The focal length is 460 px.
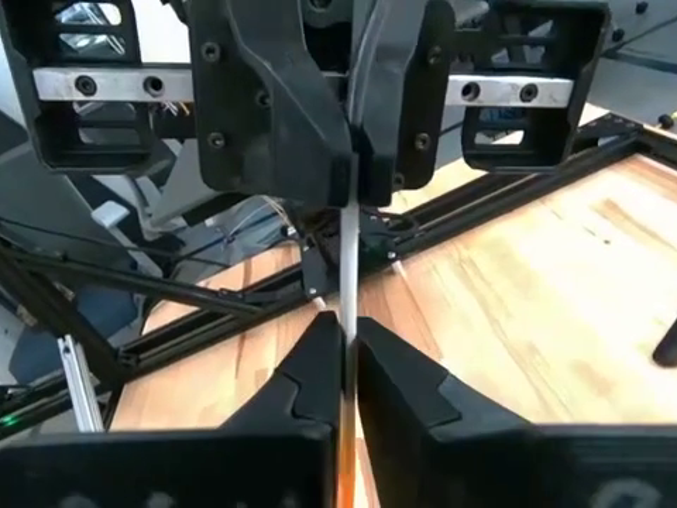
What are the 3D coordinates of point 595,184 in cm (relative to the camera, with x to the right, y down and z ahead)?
(29.4, -8.0, 53.8)

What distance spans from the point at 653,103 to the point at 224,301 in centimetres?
238.8

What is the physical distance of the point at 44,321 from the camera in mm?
550

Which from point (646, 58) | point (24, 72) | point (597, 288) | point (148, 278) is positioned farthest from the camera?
point (646, 58)

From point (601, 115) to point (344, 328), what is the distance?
2.164ft

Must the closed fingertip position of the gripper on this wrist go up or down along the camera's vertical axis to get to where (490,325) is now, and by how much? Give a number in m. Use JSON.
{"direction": "down", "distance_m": 0.049}

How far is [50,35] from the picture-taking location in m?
0.136

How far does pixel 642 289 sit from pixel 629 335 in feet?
0.170

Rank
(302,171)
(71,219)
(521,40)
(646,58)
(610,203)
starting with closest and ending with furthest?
(302,171)
(521,40)
(610,203)
(71,219)
(646,58)

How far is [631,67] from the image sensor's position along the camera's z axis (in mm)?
2544

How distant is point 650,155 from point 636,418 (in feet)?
1.115

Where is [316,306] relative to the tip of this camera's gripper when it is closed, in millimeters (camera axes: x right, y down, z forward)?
(-33, 49, 470)

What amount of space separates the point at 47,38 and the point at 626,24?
12.161 feet

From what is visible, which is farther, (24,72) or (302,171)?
(24,72)

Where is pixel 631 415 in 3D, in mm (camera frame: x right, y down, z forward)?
(203, 113, 327)

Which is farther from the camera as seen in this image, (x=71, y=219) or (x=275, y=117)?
(x=71, y=219)

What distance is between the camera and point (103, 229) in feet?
5.412

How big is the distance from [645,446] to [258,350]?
0.547 m

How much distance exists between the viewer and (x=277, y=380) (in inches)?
2.78

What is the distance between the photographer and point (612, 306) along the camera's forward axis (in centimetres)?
40.2

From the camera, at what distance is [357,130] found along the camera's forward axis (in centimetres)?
9.2

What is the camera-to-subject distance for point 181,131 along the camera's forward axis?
157 millimetres

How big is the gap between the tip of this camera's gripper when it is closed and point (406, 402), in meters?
0.043

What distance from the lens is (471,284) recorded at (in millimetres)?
495

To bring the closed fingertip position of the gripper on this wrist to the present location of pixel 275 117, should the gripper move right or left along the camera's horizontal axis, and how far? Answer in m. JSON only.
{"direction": "left", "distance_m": 0.019}

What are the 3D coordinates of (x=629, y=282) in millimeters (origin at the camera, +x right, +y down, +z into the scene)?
(255, 25, 413)

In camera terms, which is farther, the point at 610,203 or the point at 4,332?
the point at 4,332
